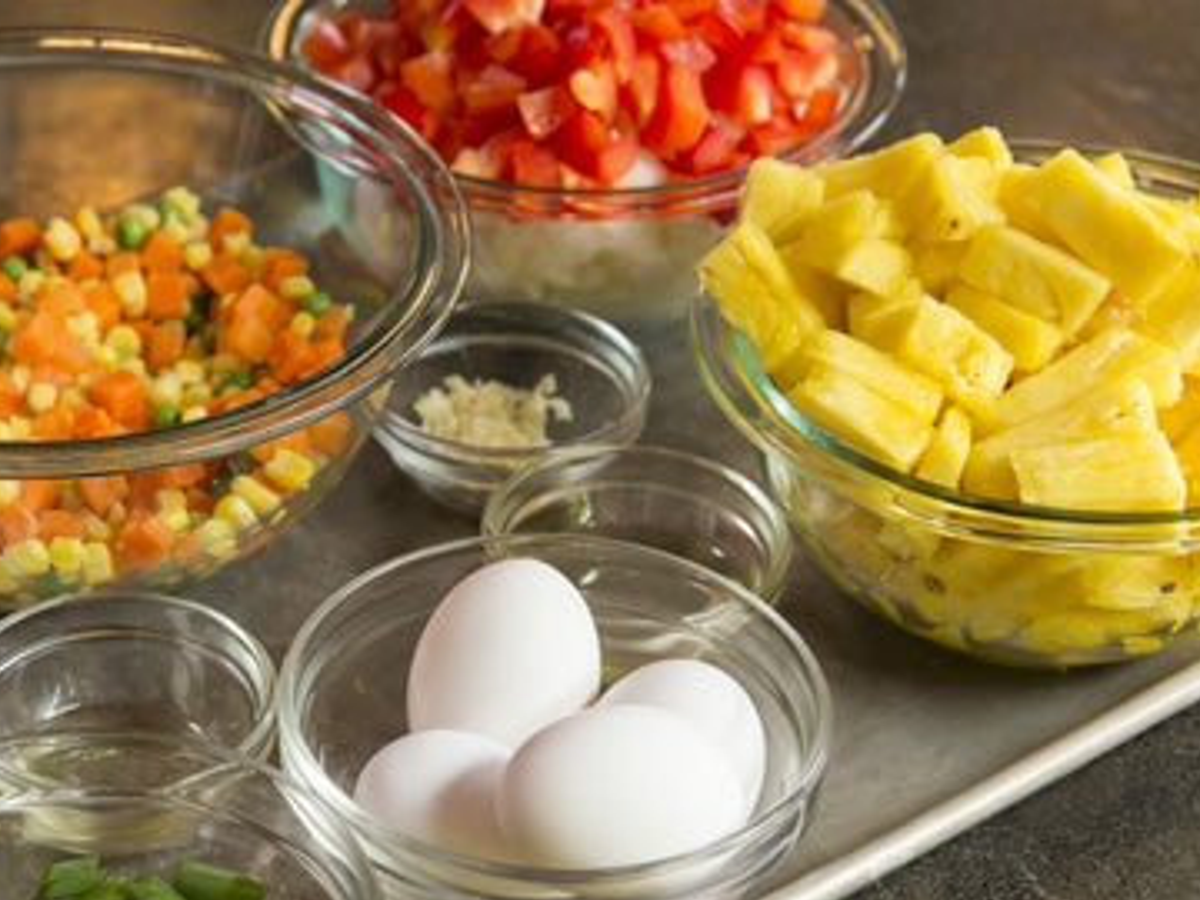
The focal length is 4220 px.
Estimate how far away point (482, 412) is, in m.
1.117
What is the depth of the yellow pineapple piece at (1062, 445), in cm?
99.5
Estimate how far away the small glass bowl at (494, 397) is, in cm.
114.3
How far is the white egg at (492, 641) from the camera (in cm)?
98.8
